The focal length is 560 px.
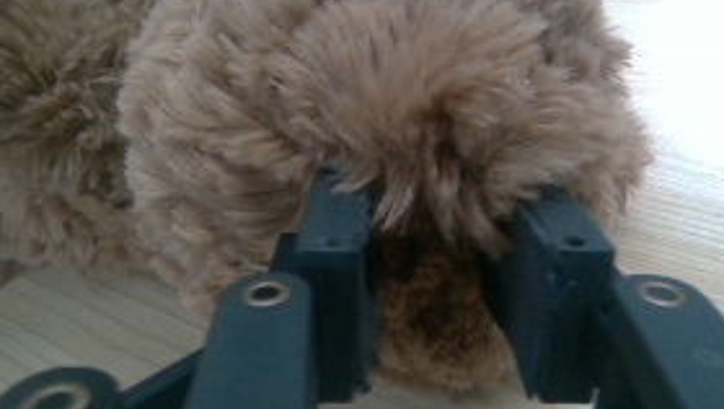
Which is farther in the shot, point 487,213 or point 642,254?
point 642,254

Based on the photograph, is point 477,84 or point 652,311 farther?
point 477,84

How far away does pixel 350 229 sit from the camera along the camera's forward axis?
3.02 inches

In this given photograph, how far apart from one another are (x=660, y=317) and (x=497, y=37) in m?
0.049

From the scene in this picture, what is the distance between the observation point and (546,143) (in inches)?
3.40

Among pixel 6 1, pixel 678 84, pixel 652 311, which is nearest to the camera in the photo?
pixel 652 311

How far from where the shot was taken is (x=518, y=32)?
0.294ft

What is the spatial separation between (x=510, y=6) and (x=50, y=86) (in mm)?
132

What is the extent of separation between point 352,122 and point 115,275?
6.21 inches

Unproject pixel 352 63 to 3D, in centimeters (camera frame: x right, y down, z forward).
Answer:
(-0.1, -2.2, 8.8)

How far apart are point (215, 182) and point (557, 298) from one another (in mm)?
57

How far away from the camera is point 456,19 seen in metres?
0.089

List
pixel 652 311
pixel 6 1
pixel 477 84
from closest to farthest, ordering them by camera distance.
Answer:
pixel 652 311 < pixel 477 84 < pixel 6 1

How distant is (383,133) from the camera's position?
0.086 meters

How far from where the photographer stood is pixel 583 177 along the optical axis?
88mm

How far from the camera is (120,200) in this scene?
176 millimetres

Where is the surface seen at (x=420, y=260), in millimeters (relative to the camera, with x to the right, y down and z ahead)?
(10, 9, 92)

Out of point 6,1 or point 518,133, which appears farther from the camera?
point 6,1

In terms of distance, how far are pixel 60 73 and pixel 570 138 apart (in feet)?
0.462

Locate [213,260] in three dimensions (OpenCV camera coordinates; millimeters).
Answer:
(-26, 10, 100)

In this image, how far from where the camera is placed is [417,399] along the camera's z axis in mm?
158

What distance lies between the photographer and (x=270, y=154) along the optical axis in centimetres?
9.2
